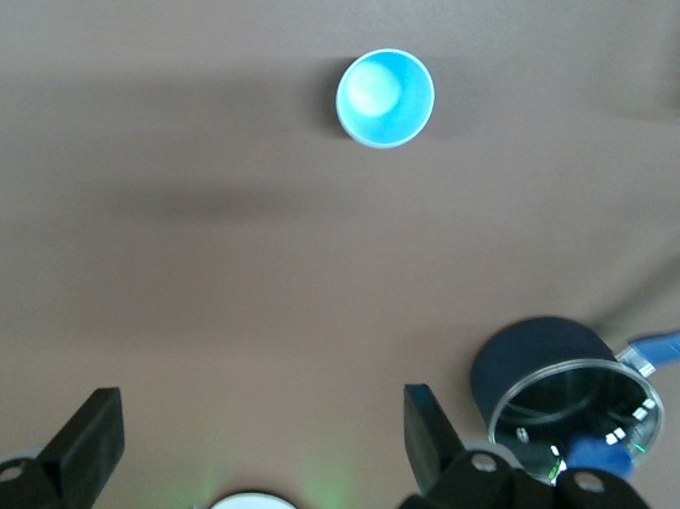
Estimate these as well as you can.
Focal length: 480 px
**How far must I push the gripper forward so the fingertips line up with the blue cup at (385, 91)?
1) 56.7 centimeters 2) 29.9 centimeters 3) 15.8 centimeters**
2) 29.9 centimeters

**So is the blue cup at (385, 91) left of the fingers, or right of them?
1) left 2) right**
2) right

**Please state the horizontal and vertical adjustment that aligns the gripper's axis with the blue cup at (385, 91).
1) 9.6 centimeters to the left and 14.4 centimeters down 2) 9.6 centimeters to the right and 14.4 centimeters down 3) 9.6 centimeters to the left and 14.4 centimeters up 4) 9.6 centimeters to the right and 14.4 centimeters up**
4) 9.6 centimeters to the right and 14.4 centimeters up

